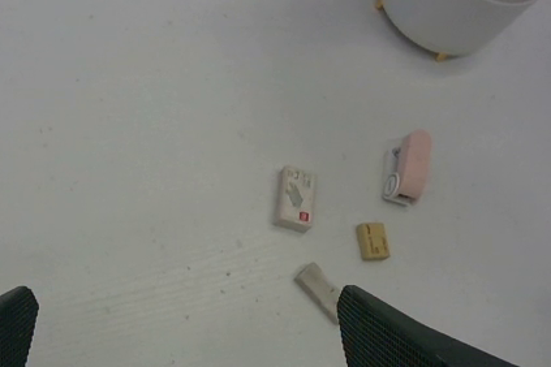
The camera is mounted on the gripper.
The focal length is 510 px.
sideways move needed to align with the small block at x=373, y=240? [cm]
15.5cm to the right
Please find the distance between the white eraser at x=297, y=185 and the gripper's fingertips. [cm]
roughly 31.5cm
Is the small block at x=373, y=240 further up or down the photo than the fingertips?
up
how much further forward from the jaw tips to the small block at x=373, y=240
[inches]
roughly 8.5in
